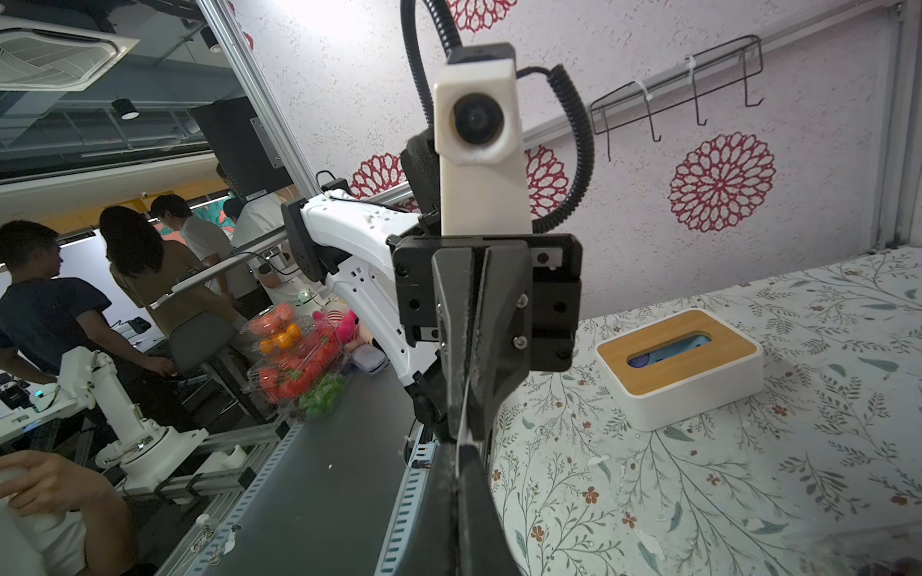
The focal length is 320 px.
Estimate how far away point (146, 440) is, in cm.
78.1
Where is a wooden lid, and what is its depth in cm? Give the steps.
Location: (728, 346)
Opposite edges: (613, 372), (730, 328)
Size in pixels = √((730 - 613)² + (372 - 328)²) = 125 px
Physical size ≈ 17.0 cm
Distance from the camera = focal length · physical size / size in pixels = 320 · 17.0 / 125 = 43.5 cm
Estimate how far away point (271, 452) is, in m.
0.729
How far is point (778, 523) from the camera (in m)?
0.313
